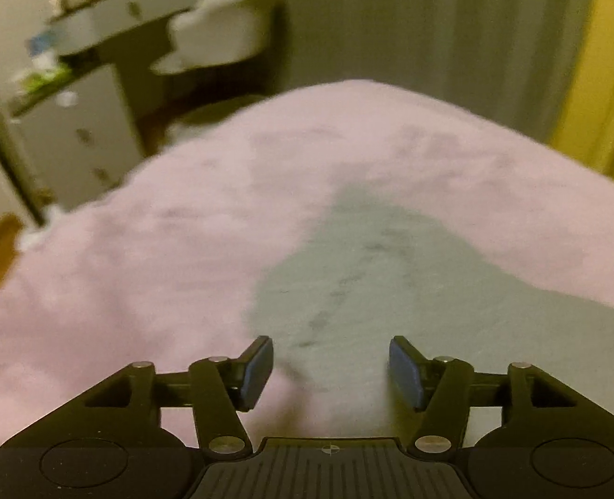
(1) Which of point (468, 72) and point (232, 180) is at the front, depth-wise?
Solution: Point (232, 180).
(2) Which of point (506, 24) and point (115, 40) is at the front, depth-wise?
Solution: Point (506, 24).
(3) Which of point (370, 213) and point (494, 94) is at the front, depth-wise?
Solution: Point (370, 213).
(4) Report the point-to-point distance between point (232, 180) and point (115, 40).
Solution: 1222 mm.
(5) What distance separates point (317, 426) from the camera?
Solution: 211 mm.
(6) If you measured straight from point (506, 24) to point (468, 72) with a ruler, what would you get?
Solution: 236 mm.
